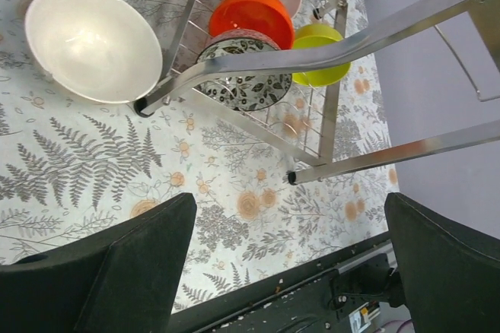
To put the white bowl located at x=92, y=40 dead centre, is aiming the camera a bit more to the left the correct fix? Yes.
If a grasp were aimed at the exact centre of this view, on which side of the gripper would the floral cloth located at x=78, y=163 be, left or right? Left.
